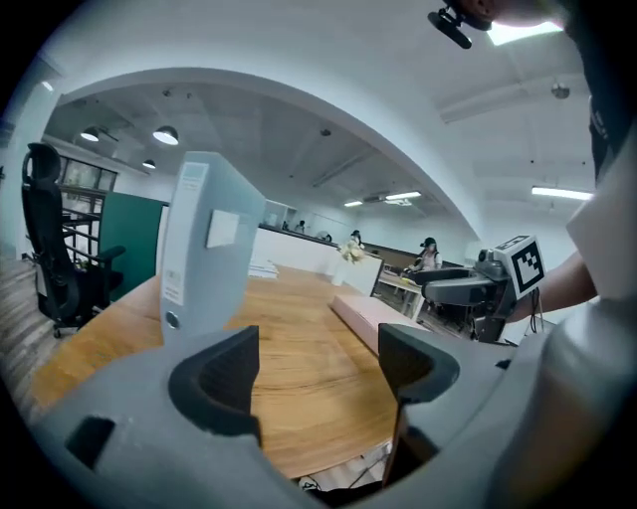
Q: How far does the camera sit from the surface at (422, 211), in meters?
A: around 4.441 m
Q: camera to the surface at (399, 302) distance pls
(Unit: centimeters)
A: around 349.8 cm
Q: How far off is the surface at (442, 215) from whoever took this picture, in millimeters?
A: around 3993 mm
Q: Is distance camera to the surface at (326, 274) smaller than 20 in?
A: no
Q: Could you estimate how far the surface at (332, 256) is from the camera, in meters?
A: around 1.176 m
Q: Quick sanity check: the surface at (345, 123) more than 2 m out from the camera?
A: no
